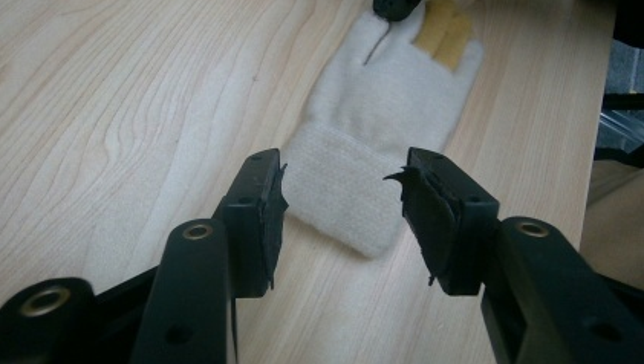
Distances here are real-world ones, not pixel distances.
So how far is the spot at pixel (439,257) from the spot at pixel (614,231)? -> It's about 22.8 cm.
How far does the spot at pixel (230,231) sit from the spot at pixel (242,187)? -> Just about 1.3 cm.
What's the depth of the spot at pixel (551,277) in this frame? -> Around 6.0 cm.
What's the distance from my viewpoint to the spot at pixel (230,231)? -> 7.9 cm.
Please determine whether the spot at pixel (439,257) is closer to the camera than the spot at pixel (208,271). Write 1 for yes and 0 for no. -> 0
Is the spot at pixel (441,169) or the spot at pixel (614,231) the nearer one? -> The spot at pixel (441,169) is closer to the camera.
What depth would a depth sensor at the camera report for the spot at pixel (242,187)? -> 8.6 cm or so.
